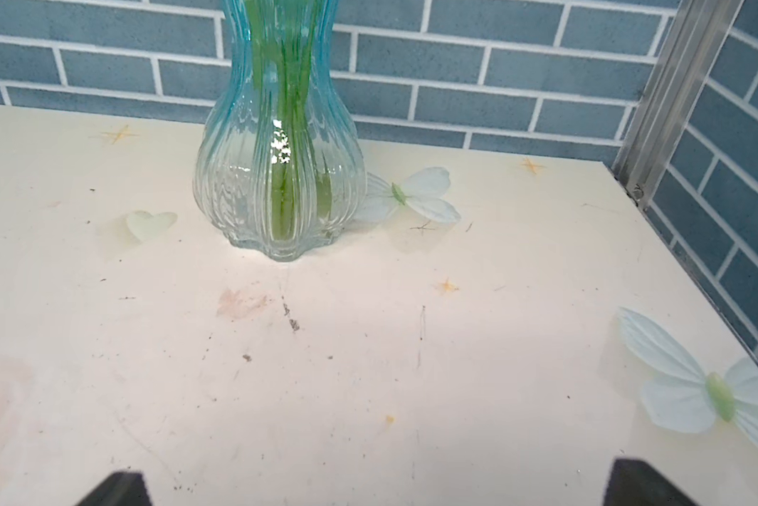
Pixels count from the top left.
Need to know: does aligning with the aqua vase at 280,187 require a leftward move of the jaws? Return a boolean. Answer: True
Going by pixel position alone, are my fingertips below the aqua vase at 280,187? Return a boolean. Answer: True
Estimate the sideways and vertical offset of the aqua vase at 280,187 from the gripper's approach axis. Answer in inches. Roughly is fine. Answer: left by 2, down by 1
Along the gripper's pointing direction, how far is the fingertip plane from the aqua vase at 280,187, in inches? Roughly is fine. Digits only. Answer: 8
